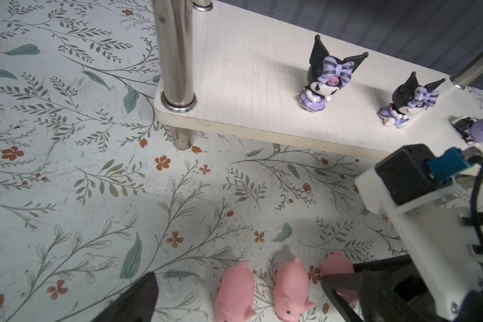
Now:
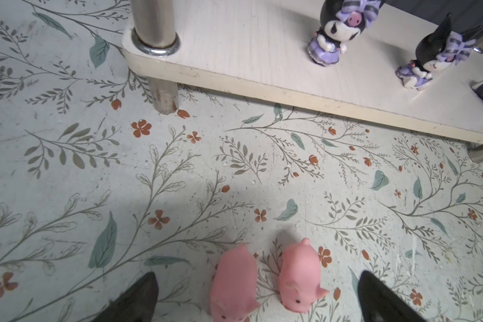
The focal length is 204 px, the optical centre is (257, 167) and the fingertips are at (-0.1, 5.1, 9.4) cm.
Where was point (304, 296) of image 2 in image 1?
[294, 307]
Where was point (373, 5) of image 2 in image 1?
[346, 72]
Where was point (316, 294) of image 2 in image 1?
[305, 307]
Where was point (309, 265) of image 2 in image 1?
[298, 280]
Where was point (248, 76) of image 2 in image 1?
[249, 124]
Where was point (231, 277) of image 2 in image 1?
[232, 289]
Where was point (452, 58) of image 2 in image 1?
[421, 104]
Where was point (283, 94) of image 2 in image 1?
[277, 137]
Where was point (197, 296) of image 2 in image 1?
[204, 305]
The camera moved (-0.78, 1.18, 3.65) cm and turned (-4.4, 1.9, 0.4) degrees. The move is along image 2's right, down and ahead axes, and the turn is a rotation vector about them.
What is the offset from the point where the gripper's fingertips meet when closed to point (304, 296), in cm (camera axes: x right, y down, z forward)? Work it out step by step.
In image 1: (294, 307)
Lens distortion: small
Without the rotation = (294, 307) rotated by (4.4, -1.9, -0.4) degrees = (286, 284)
Disparity in x = 286 - 304 = -18 px
Pixels from centre = 286 - 257 = 29 px
Depth = (focal length × move right - pixels from centre × move ahead) / disparity = (204 × (-0.78) - 29 × 3.65) / (-18) = (-159.12 - 105.85) / (-18) = -264.97 / (-18) = 14.7 cm
Right of the camera ≈ 3.4 cm
Down from the camera ≈ 8.7 cm
Offset = (right, down, depth) - fingertips = (3.4, 8.7, 14.7) - (-0.1, 5.1, 9.4) = (3.5, 3.6, 5.3) cm
Would closing now pinch that exact spot? no
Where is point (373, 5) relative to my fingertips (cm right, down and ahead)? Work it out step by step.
In image 1: (346, 72)
Lens distortion: small
Without the rotation = (346, 72) rotated by (4.4, -1.9, -0.4) degrees = (341, 53)
Disparity in y = 53 - 5 = 48 px
Pixels from centre = 53 - 167 = -114 px
Depth = (focal length × move down - pixels from centre × move ahead) / disparity = (204 × 1.18 - (-114) × 3.65) / 48 = (240.72 - (-416.1)) / 48 = 656.82 / 48 = 13.7 cm
Right of the camera ≈ 7.8 cm
Down from the camera ≈ -10.2 cm
Offset = (right, down, depth) - fingertips = (7.8, -10.2, 13.7) - (-0.1, 5.1, 9.4) = (7.9, -15.3, 4.3) cm
Would closing now pinch that exact spot? no
